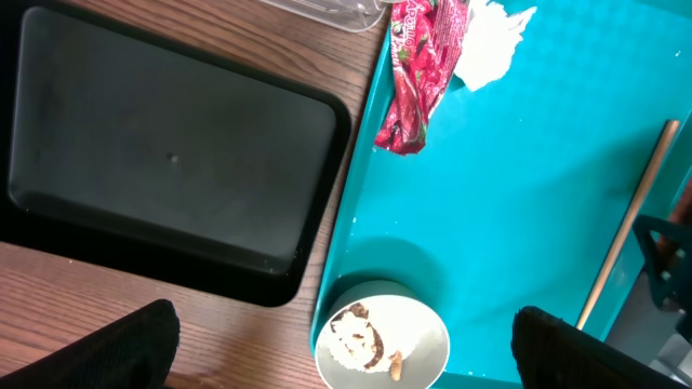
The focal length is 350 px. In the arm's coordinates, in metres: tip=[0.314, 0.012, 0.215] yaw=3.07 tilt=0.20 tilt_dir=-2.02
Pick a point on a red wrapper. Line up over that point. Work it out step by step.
Red wrapper: at (428, 21)
Where the gripper would land: (327, 168)
Offset right in the image ≈ 0.073 m
Offset up in the image ≈ 0.114 m
Image right, in the arm's axes = (cos(yaw), sin(yaw)) = (cos(3.07), sin(3.07)) = (-0.997, 0.072)
Image up, in the arm's axes = (-sin(yaw), cos(yaw)) = (-0.072, -0.997)
Move = offset right · image right + offset up · image up = 0.073 · (-0.997, 0.072) + 0.114 · (-0.072, -0.997) = (-0.081, -0.108) m
Goal = tip + move = (0.314, 0.012) + (-0.081, -0.108) = (0.233, -0.096) m
Distance to move = √((-0.081)² + (-0.108)²) = 0.135 m
Lined up to begin with (within 0.02 m)? 0.135 ≥ 0.02, so no
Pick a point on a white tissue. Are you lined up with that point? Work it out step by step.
White tissue: at (495, 28)
Where the gripper would land: (327, 168)
Offset right in the image ≈ 0.121 m
Offset up in the image ≈ 0.109 m
Image right, in the arm's axes = (cos(yaw), sin(yaw)) = (cos(3.07), sin(3.07)) = (-0.997, 0.072)
Image up, in the arm's axes = (-sin(yaw), cos(yaw)) = (-0.072, -0.997)
Move = offset right · image right + offset up · image up = 0.121 · (-0.997, 0.072) + 0.109 · (-0.072, -0.997) = (-0.128, -0.100) m
Goal = tip + move = (0.314, 0.012) + (-0.128, -0.100) = (0.186, -0.088) m
Distance to move = √((-0.128)² + (-0.100)²) = 0.162 m
Lined up (within 0.02 m)? 0.162 ≥ 0.02, so no
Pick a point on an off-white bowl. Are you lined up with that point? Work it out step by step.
Off-white bowl: at (381, 295)
Where the gripper would land: (327, 168)
Offset right in the image ≈ 0.046 m
Offset up in the image ≈ -0.108 m
Image right, in the arm's axes = (cos(yaw), sin(yaw)) = (cos(3.07), sin(3.07)) = (-0.997, 0.072)
Image up, in the arm's axes = (-sin(yaw), cos(yaw)) = (-0.072, -0.997)
Move = offset right · image right + offset up · image up = 0.046 · (-0.997, 0.072) + (-0.108) · (-0.072, -0.997) = (-0.038, 0.111) m
Goal = tip + move = (0.314, 0.012) + (-0.038, 0.111) = (0.276, 0.123) m
Distance to move = √((-0.038)² + 0.111²) = 0.117 m
Lined up (within 0.02 m)? 0.117 ≥ 0.02, so no
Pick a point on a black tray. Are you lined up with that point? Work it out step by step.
Black tray: at (174, 149)
Where the gripper would land: (327, 168)
Offset right in the image ≈ -0.128 m
Offset up in the image ≈ 0.016 m
Image right, in the arm's axes = (cos(yaw), sin(yaw)) = (cos(3.07), sin(3.07)) = (-0.997, 0.072)
Image up, in the arm's axes = (-sin(yaw), cos(yaw)) = (-0.072, -0.997)
Move = offset right · image right + offset up · image up = -0.128 · (-0.997, 0.072) + 0.016 · (-0.072, -0.997) = (0.126, -0.025) m
Goal = tip + move = (0.314, 0.012) + (0.126, -0.025) = (0.440, -0.013) m
Distance to move = √(0.126² + (-0.025)²) = 0.128 m
Lined up (within 0.02 m)? 0.128 ≥ 0.02, so no
